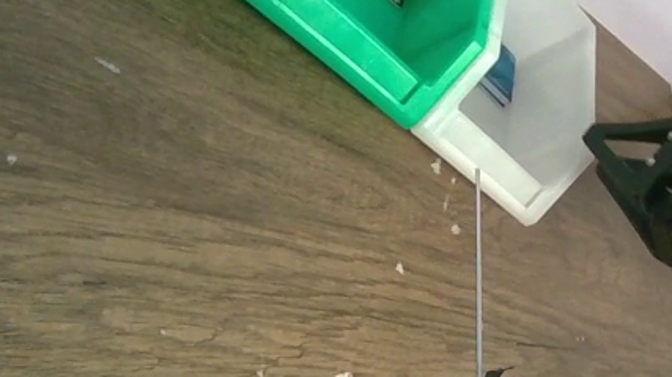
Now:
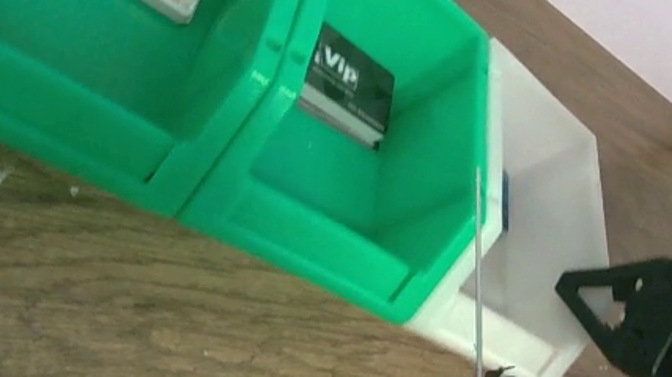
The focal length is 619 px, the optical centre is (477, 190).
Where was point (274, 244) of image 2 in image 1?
moved
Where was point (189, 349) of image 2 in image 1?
[145, 328]
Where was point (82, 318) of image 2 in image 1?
[24, 297]
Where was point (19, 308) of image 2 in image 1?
out of view
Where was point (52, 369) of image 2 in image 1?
out of view
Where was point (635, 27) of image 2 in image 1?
out of view
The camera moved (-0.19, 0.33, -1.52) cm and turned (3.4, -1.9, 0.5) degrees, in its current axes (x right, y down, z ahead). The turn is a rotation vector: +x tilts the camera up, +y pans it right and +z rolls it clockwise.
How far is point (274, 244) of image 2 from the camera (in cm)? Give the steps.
Match in image 1: it moved, so can't triangulate
Depth by eye: about 25.6 cm
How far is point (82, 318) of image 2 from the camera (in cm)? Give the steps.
Match in image 1: (24, 297)
Lens distortion: too large to triangulate
Depth by eye: about 23.6 cm
